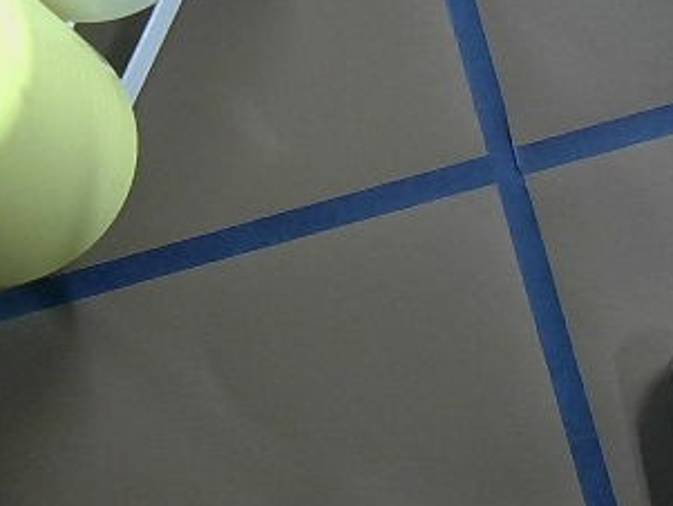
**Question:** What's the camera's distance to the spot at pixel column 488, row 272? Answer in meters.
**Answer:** The camera is 0.342 m from the spot at pixel column 488, row 272.

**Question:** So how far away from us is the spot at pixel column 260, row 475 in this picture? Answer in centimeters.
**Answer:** 35.4 cm or so.

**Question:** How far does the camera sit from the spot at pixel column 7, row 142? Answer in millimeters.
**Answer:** It's roughly 213 mm from the lens.

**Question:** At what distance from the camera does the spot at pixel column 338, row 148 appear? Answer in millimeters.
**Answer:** It's about 351 mm away.

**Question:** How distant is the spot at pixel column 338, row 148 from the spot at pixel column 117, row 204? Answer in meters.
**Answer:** About 0.093 m.

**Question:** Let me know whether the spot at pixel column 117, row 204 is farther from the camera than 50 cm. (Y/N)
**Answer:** N.

